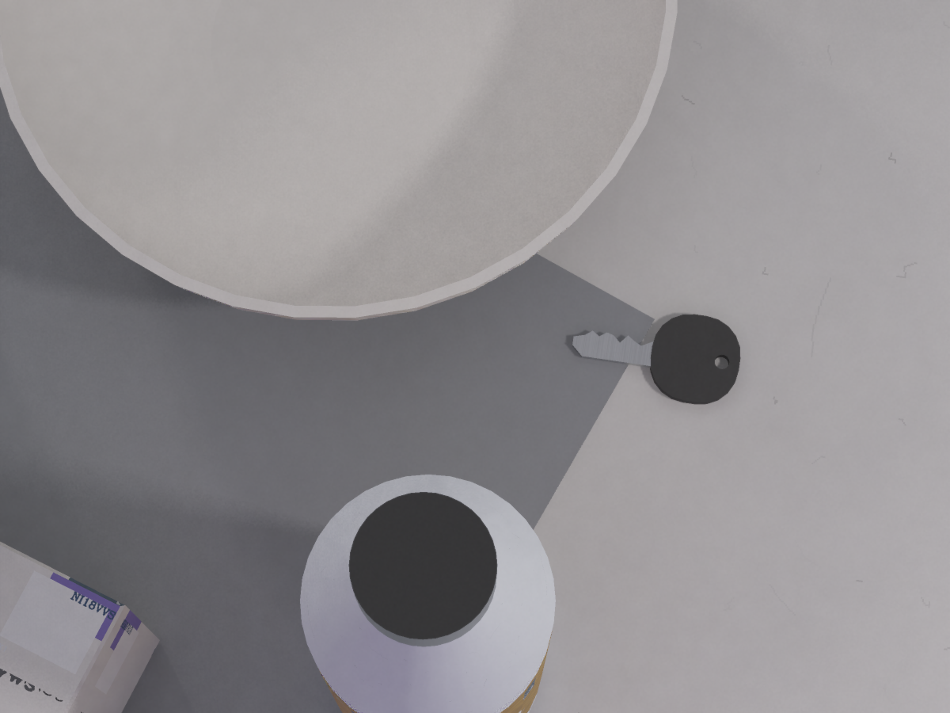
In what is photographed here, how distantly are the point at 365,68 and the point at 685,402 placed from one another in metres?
0.129

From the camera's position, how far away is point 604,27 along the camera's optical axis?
2.415 feet

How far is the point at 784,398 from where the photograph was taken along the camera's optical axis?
2.418 ft

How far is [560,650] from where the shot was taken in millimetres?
722

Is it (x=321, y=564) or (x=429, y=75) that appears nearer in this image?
(x=321, y=564)

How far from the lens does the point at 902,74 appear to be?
0.757 metres

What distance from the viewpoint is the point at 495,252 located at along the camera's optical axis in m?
0.713

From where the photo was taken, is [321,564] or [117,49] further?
[117,49]

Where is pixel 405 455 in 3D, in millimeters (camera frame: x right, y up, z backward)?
(-19, -27, -733)

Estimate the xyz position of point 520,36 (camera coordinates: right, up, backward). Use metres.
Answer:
(0.013, 0.089, -0.753)

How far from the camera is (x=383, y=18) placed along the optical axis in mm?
756

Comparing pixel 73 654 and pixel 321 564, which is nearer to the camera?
pixel 321 564

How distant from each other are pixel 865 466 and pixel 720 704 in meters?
0.076

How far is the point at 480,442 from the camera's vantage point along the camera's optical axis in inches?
28.89

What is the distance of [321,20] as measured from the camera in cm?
75.6

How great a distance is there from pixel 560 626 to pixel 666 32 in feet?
0.526

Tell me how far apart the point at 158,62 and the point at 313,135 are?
0.158 feet
